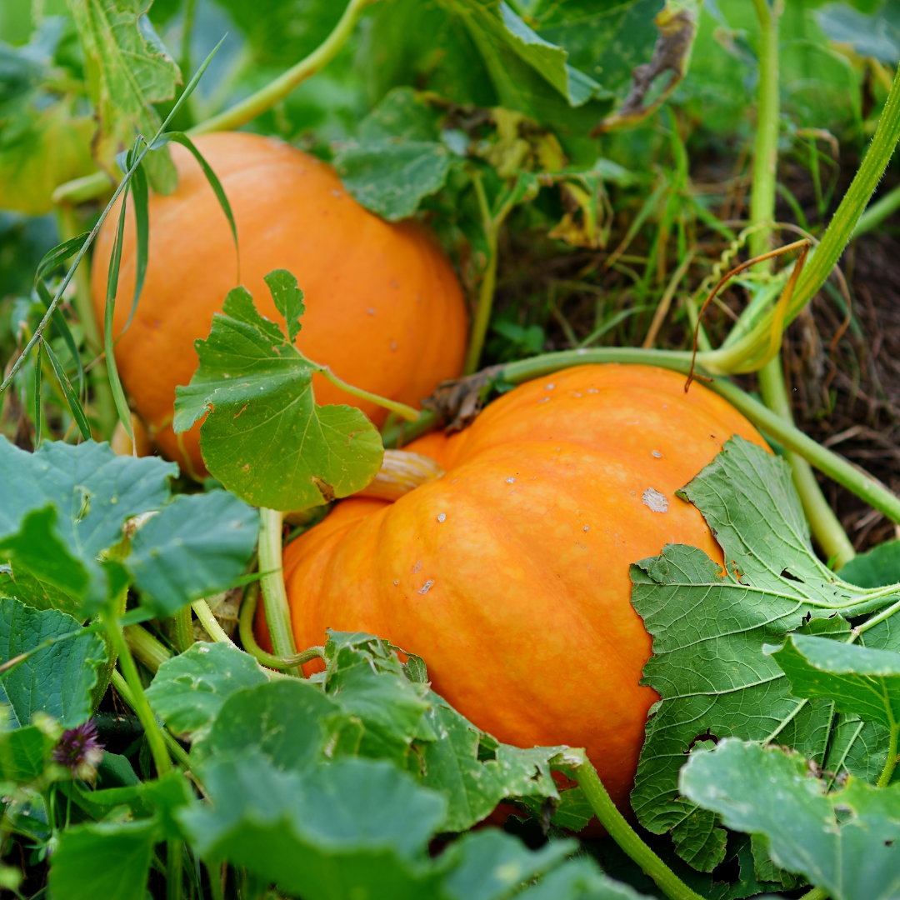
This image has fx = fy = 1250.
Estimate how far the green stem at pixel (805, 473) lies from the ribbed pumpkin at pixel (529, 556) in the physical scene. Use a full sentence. The 3D distance between the ribbed pumpkin at pixel (529, 556) and the green stem at pixel (805, 473) comes to 10.8 in.
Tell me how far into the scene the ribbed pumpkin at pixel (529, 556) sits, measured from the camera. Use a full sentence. Looking through the camera, the ribbed pumpkin at pixel (529, 556) is about 28.5 in away.
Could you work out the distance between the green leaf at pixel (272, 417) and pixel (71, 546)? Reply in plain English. Straight-line distance, the green leaf at pixel (272, 417) to pixel (71, 546): 7.5 in.
